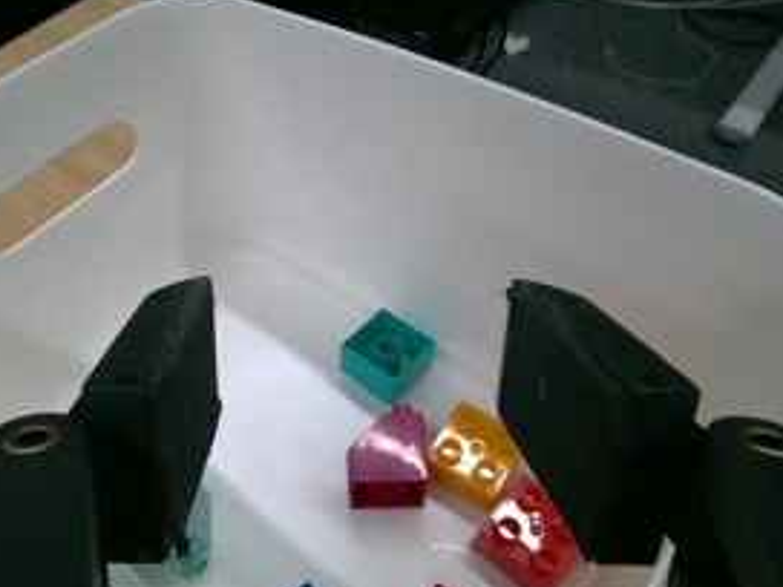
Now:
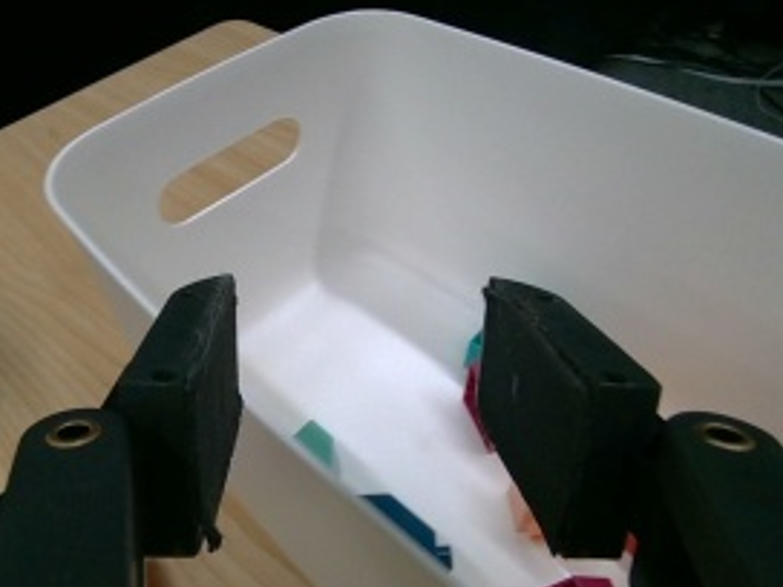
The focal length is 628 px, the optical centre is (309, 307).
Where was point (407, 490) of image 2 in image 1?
[276, 510]
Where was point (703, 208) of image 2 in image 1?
[545, 199]
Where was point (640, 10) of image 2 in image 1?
out of view
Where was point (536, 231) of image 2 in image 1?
[395, 223]
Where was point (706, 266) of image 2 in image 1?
[557, 258]
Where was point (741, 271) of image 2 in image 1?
[589, 264]
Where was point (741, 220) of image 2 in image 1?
[581, 211]
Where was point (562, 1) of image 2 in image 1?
out of view
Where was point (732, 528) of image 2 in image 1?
on the gripper
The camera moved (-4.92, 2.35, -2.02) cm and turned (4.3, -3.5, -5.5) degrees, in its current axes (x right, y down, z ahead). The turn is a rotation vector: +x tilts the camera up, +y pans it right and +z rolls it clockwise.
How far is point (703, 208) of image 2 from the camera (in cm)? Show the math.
Same point in image 1: (545, 199)
Lens distortion: small
Without the rotation = (545, 199) rotated by (-4.3, 3.5, 5.5) degrees = (595, 270)
Disparity in x = 595 − 703 = -108 px
Pixels from centre = 595 − 309 = 286 px
Depth = (focal length × move right − pixels from centre × move ahead) / disparity = (628 × (-4.92) − 286 × (-2.02)) / (-108) = (-3089.76 − (-577.72)) / (-108) = -2512.04 / (-108) = 23.3 cm
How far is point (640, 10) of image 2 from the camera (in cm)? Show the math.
Same point in image 1: out of view, so can't triangulate
Depth ≈ 171.5 cm
